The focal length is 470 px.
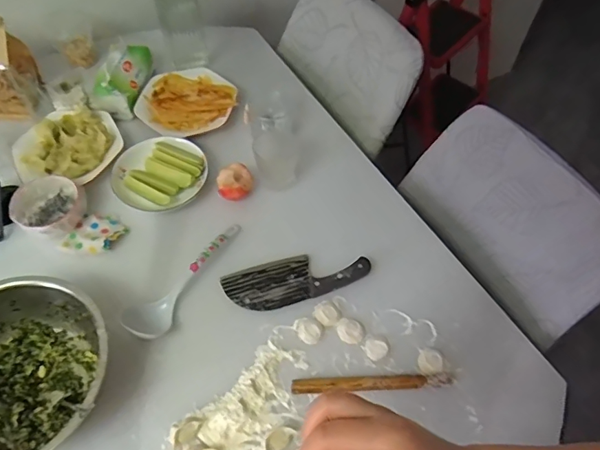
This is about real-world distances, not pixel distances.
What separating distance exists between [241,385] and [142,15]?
1464mm

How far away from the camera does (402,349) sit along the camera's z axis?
2.417 feet

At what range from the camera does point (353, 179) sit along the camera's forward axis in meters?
0.924

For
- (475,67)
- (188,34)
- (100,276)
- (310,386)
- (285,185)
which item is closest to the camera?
(310,386)

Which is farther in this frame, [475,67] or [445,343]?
[475,67]

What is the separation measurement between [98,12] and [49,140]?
1.004 meters

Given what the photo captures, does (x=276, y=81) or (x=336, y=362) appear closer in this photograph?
(x=336, y=362)

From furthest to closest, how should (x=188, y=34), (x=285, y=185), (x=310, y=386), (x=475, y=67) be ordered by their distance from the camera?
(x=475, y=67) → (x=188, y=34) → (x=285, y=185) → (x=310, y=386)

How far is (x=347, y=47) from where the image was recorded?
3.595 feet

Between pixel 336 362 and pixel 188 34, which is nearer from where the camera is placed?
pixel 336 362

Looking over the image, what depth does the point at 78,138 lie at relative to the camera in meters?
0.956

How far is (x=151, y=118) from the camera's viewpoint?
995 mm

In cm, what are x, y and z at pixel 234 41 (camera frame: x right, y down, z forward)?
(-16.3, -45.3, 116.6)

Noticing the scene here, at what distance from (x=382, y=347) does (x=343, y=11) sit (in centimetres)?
78.5

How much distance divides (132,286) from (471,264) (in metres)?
0.634

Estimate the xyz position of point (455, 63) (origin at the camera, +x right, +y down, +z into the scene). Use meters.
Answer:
(0.579, -0.600, 1.769)

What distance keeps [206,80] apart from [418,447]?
0.968 metres

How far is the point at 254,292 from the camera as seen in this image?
0.792m

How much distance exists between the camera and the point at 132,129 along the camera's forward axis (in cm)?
102.5

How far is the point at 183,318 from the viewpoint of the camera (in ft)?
2.496

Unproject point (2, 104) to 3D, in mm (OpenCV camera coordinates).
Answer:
(-647, -261, 1013)

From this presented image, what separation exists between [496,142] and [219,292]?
0.545 metres

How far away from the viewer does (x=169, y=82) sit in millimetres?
1053
